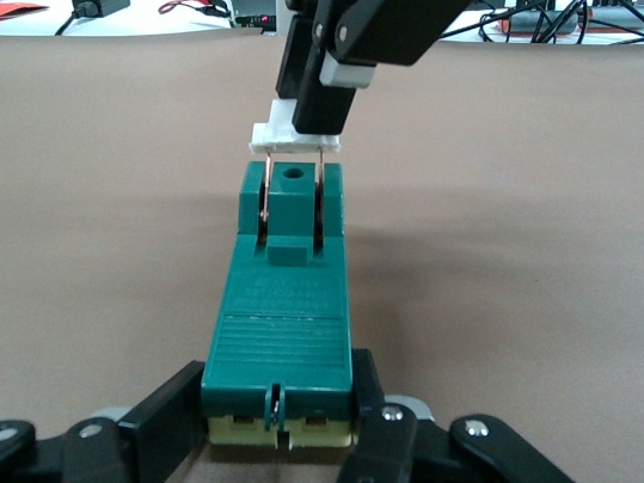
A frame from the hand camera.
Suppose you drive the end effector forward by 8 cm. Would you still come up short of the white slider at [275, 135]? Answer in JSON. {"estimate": false}
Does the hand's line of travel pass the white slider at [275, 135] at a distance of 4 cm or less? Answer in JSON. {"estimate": false}
